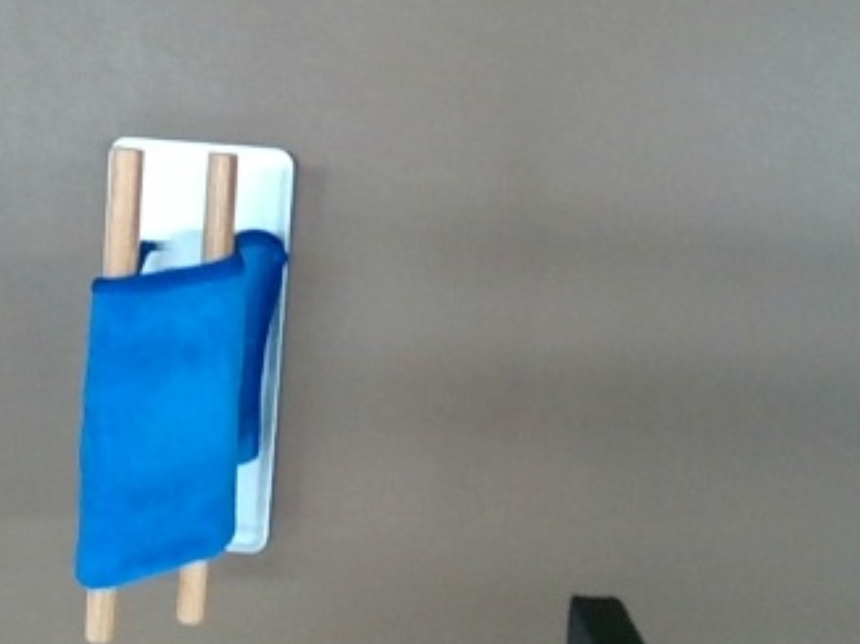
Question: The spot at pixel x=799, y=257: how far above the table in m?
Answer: 0.000 m.

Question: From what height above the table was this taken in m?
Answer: 0.603 m.

